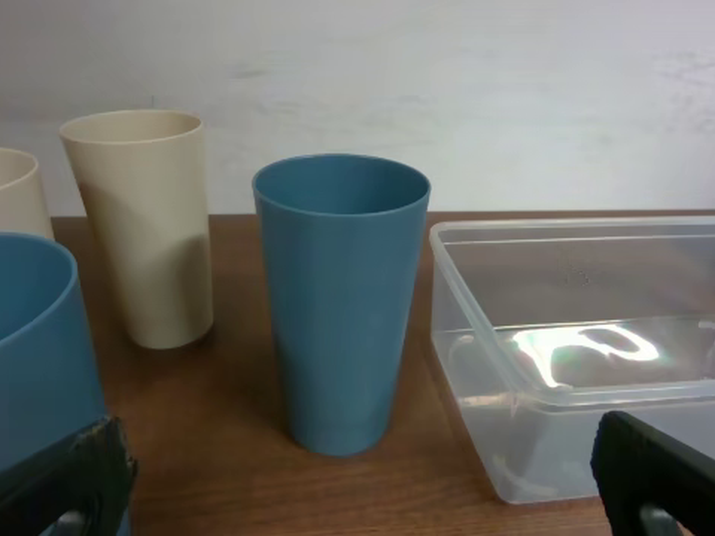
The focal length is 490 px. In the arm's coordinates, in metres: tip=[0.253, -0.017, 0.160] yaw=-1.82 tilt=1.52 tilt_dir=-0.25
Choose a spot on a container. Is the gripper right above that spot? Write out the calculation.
Container: pixel (632, 314)
Where the gripper would land: below the picture
Gap right in the picture ~ 0.245 m
Gap up in the picture ~ 0.288 m
Picture right, in the arm's axes = (cos(yaw), sin(yaw)) = (cos(-1.82), sin(-1.82)) = (-0.247, -0.969)
Picture up, in the arm's axes = (-sin(yaw), cos(yaw)) = (0.969, -0.247)
Move = gap right * picture right + gap up * picture up = 0.245 * (-0.247, -0.969) + 0.288 * (0.969, -0.247) = (0.219, -0.309) m
Goal = tip + move = (0.253, -0.017) + (0.219, -0.309) = (0.472, -0.326) m
Length of the move = sqrt(0.219**2 + (-0.309)**2) = 0.379 m
Lined up (within 0.02 m)? 0.379 >= 0.02, so no
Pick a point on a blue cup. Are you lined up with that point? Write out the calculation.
Blue cup: pixel (341, 203)
Where the gripper would land: below the picture
Gap right in the picture ~ -0.013 m
Gap up in the picture ~ 0.205 m
Picture right, in the arm's axes = (cos(yaw), sin(yaw)) = (cos(-1.82), sin(-1.82)) = (-0.247, -0.969)
Picture up, in the arm's axes = (-sin(yaw), cos(yaw)) = (0.969, -0.247)
Move = gap right * picture right + gap up * picture up = -0.013 * (-0.247, -0.969) + 0.205 * (0.969, -0.247) = (0.202, -0.038) m
Goal = tip + move = (0.253, -0.017) + (0.202, -0.038) = (0.455, -0.055) m
Length of the move = sqrt(0.202**2 + (-0.038)**2) = 0.206 m
Lined up (within 0.02 m)? 0.206 >= 0.02, so no
